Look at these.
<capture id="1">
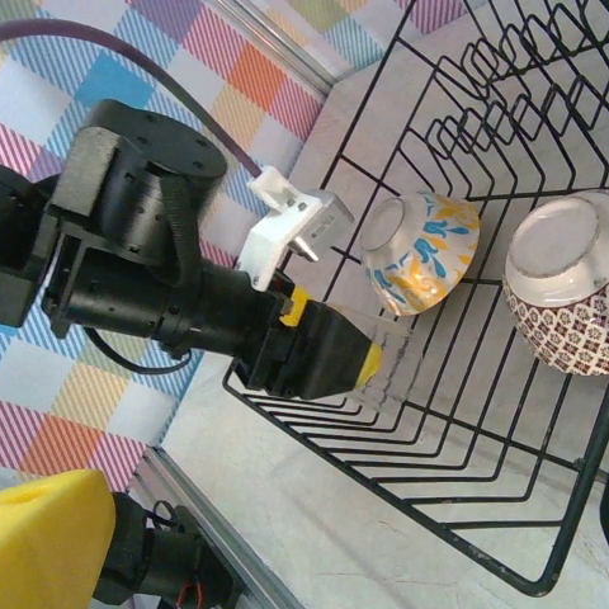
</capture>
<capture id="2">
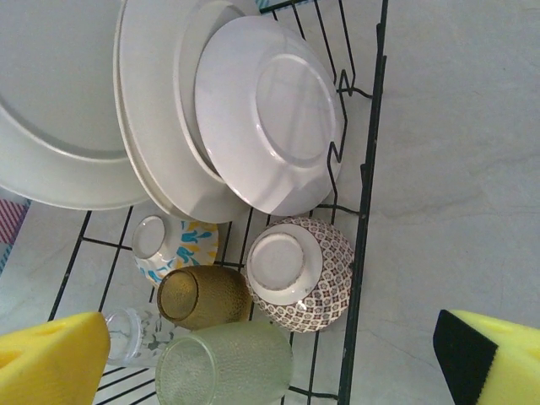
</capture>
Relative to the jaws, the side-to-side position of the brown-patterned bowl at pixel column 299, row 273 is 1.0 in to the right.
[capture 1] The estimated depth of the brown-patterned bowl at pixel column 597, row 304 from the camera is 10.2 in.
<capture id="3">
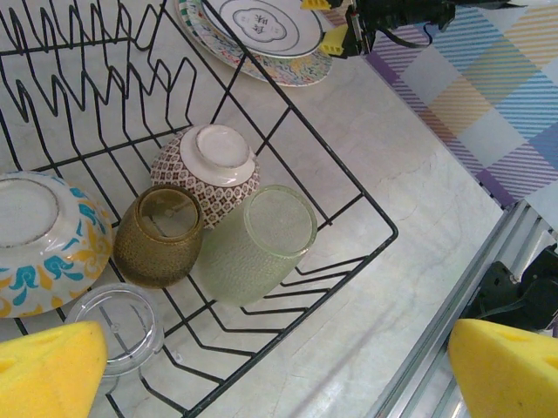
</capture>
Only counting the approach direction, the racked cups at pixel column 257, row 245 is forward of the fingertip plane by 5.2 in.
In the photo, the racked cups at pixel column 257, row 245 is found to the left of the gripper.
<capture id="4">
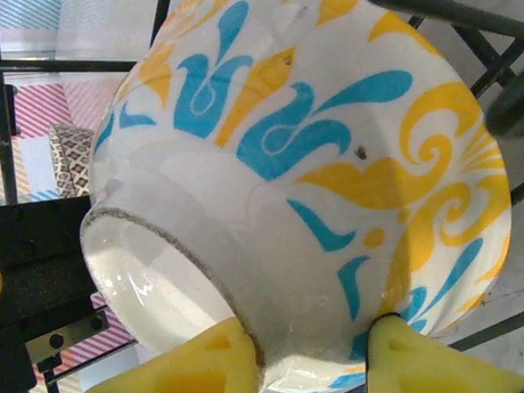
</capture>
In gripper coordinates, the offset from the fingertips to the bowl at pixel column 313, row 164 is 0.0 in to the left, 1.5 in up and 0.2 in forward.
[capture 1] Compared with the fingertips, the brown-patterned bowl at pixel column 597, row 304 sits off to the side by 5.0 in to the right.
